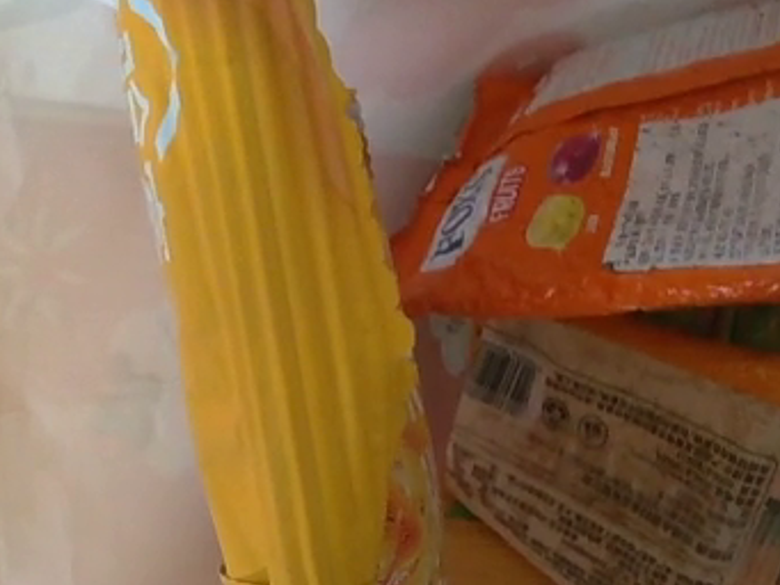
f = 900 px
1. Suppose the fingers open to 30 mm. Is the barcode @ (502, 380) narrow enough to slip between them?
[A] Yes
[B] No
A
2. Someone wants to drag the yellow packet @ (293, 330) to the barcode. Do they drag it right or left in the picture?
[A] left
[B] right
B
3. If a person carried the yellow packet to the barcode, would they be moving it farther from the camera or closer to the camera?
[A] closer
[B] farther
B
